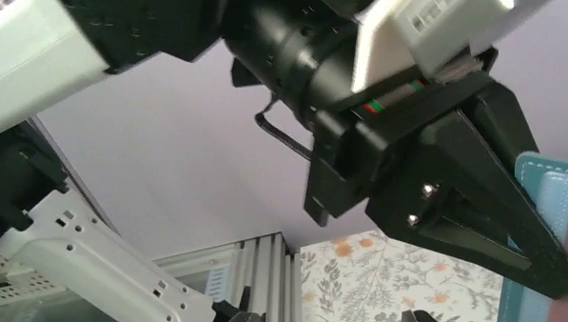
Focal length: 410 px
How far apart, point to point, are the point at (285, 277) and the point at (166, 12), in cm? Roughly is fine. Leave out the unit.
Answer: 54
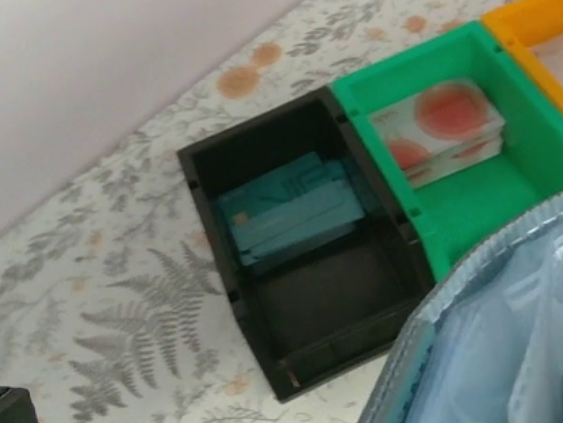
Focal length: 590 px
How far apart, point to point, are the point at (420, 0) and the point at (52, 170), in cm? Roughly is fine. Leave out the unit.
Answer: 37
